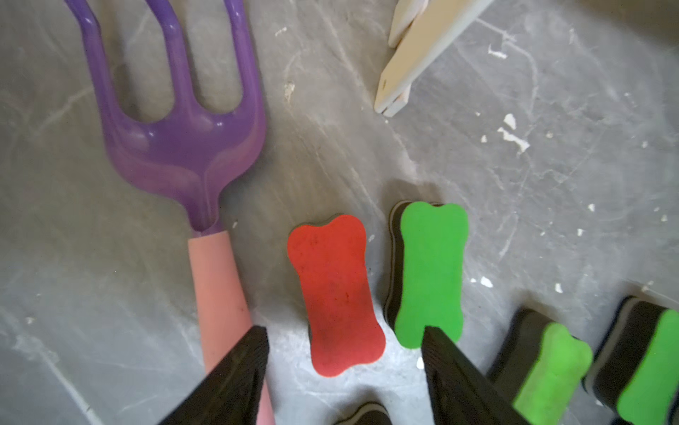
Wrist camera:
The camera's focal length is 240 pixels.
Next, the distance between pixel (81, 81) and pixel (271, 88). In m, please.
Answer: I'd say 0.09 m.
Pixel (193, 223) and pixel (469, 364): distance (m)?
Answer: Roughly 0.12 m.
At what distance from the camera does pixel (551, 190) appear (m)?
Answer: It's roughly 0.16 m from the lens.
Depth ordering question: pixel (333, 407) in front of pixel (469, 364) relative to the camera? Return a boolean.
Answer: False
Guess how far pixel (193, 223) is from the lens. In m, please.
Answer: The depth is 0.11 m.
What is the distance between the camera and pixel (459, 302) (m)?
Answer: It's about 0.13 m away.
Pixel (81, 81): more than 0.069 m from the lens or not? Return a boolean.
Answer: True
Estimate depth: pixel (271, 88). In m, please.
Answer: Roughly 0.13 m.
